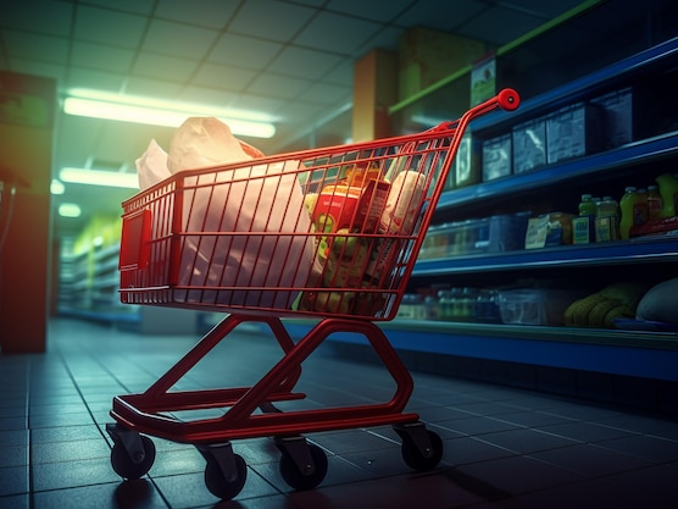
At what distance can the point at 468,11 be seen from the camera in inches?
185

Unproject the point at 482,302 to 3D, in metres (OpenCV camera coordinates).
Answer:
(0.89, 0.30, 3.45)

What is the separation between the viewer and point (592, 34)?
129 inches

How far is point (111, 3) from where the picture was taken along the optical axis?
172 inches

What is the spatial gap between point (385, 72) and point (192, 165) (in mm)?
4286

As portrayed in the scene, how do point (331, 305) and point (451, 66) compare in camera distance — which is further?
point (451, 66)

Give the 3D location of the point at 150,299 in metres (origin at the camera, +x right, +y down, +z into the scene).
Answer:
(-0.50, 0.12, 1.46)

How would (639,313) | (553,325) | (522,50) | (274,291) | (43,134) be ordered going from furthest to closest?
1. (43,134)
2. (522,50)
3. (553,325)
4. (639,313)
5. (274,291)

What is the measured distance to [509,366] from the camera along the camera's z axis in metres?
3.18

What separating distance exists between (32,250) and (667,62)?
4947 millimetres

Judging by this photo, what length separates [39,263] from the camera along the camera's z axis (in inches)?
194

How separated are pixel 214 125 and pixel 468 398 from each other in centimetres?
189

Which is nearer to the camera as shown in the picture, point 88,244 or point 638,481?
point 638,481

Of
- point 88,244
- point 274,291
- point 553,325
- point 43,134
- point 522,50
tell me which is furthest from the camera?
point 88,244

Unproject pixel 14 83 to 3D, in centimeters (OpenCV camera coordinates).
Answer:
(-299, -157, 499)

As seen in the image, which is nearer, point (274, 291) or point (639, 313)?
point (274, 291)

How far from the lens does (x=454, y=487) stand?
4.46 feet

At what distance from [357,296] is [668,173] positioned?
1903 mm

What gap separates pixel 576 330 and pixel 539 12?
3.29 metres

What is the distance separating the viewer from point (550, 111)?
3163 mm

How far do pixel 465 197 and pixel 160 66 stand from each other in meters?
3.69

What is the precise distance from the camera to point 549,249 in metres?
2.80

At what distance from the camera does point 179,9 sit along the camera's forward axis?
4.50 metres
